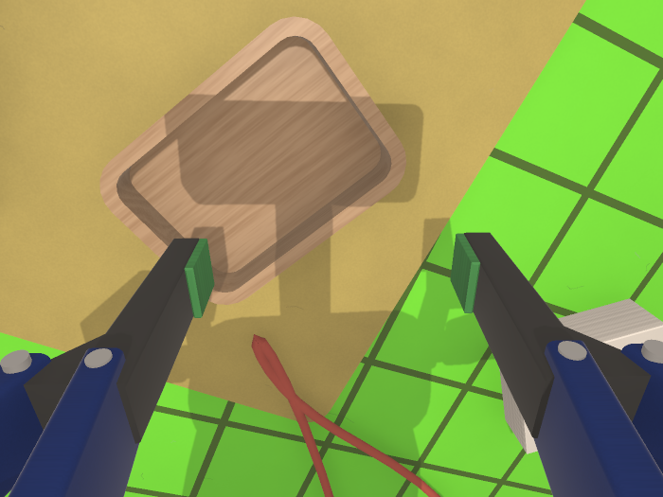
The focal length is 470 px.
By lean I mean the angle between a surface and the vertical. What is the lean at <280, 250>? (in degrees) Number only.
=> 1
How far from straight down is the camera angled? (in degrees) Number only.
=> 25
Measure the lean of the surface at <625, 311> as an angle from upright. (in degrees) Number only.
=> 0
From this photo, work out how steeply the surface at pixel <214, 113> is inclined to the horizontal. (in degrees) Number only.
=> 0
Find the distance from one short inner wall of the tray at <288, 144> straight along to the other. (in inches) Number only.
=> 3
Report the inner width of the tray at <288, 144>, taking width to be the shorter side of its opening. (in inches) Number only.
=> 2
